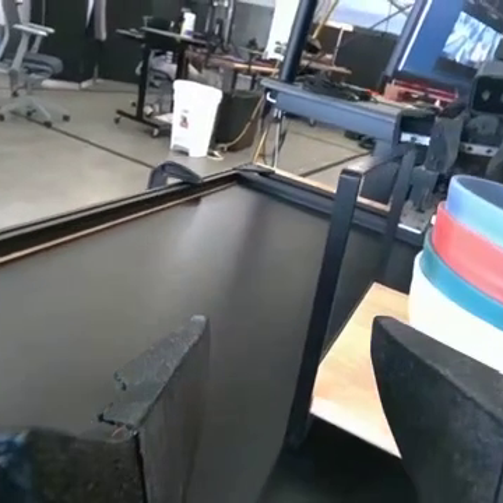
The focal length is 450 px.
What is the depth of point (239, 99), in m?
4.743
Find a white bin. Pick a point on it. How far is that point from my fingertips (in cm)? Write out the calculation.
Where the fingertips would meet: pixel (293, 335), depth ≈ 11.0 cm
White bin: pixel (196, 118), depth ≈ 436.1 cm
Ahead = object depth − fingertip depth = 436.1 − 11.0 = 425.1 cm
Right of the fingertips ≈ -53.7 cm
Down from the fingertips ≈ -135.3 cm
Total distance = √(ahead² + right² + down²) = √(425.1² + (-53.7)² + (-135.3)²) = 449.3 cm
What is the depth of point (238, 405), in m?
0.320
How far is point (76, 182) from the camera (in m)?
3.116
